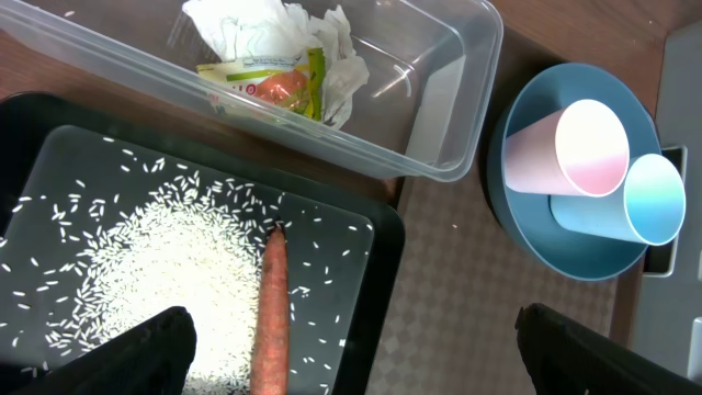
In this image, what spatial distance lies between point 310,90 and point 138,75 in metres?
0.108

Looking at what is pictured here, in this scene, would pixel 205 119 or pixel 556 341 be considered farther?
pixel 205 119

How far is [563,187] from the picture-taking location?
11.01 inches

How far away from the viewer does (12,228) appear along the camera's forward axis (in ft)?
0.756

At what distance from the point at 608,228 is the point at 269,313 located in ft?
0.966

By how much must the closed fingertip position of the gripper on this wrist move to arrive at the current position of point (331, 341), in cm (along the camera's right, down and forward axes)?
(-1.7, 8.3, 19.3)

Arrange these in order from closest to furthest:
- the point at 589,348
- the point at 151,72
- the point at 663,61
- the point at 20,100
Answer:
1. the point at 589,348
2. the point at 151,72
3. the point at 20,100
4. the point at 663,61

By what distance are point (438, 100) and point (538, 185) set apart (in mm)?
114

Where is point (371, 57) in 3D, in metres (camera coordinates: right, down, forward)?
(0.016, -0.125, 0.317)

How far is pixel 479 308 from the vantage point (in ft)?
1.098

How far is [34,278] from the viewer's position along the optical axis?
0.762 ft

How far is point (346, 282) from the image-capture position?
0.971ft

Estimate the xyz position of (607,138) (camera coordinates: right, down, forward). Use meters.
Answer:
(0.209, -0.049, 0.290)

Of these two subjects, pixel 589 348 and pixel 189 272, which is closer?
pixel 589 348

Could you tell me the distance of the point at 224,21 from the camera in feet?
0.847

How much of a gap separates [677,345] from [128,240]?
500 mm

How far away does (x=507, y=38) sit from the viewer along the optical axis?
36.8 cm

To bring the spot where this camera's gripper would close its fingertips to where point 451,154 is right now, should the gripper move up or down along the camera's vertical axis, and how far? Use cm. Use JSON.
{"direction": "up", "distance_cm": 6.4}

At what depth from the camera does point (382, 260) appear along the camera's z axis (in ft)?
0.975

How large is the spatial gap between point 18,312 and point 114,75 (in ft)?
0.550

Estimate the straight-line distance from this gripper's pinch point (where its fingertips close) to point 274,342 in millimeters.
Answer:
183

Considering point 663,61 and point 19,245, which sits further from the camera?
point 663,61

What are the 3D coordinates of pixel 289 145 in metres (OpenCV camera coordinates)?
(-0.051, -0.042, 0.282)

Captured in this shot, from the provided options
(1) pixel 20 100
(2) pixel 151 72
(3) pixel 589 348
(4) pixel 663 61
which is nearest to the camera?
(3) pixel 589 348

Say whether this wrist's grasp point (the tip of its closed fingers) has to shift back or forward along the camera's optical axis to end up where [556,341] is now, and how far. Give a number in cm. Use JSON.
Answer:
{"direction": "back", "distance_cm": 1.9}

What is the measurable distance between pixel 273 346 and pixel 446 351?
16.0 cm

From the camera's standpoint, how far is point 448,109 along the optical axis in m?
0.271
